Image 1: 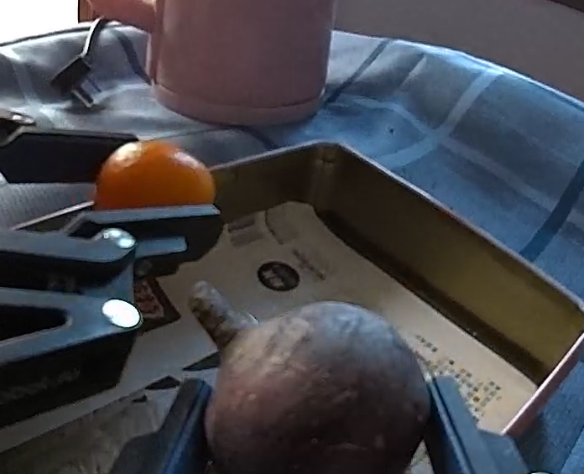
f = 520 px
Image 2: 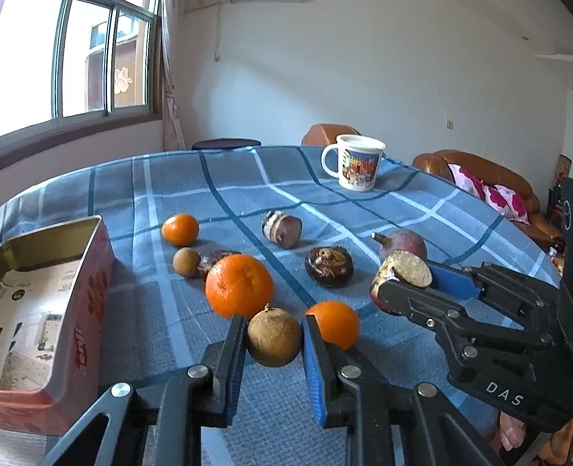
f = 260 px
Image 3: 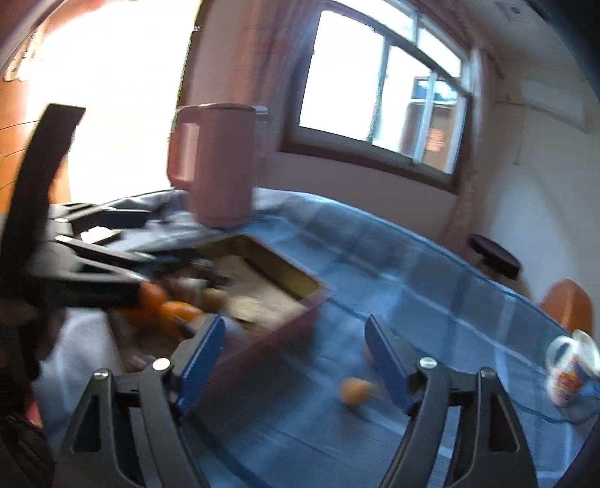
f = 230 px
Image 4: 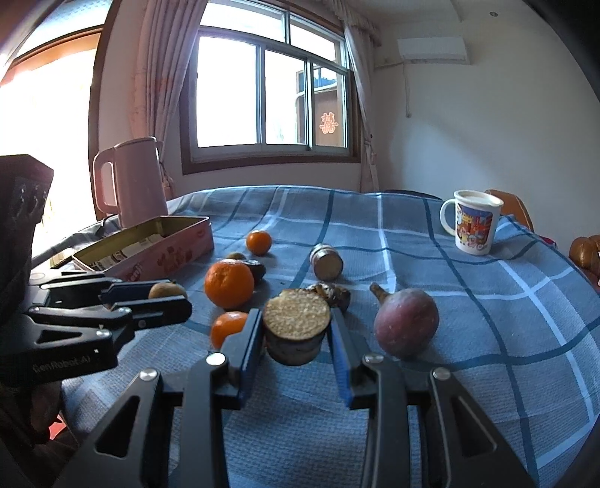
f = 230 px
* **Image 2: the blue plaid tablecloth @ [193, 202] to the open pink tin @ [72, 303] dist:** 27 cm.
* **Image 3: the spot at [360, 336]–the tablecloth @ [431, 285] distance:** 17 cm.
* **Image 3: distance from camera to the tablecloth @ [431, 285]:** 31 cm.
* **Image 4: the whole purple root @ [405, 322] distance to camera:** 13 cm.
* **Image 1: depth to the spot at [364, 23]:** 110 cm.
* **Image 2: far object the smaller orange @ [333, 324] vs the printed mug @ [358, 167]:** The printed mug.
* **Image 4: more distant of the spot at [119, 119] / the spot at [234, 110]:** The spot at [234, 110].
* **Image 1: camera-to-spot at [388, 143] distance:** 34 cm.
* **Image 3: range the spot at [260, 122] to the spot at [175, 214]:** 25 cm.
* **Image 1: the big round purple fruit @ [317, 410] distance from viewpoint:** 9 cm.
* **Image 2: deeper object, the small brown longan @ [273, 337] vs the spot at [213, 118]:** The spot at [213, 118].
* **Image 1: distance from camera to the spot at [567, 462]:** 16 cm.
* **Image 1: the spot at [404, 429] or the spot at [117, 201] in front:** The spot at [404, 429].
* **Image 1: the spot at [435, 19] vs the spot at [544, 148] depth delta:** 81 cm.
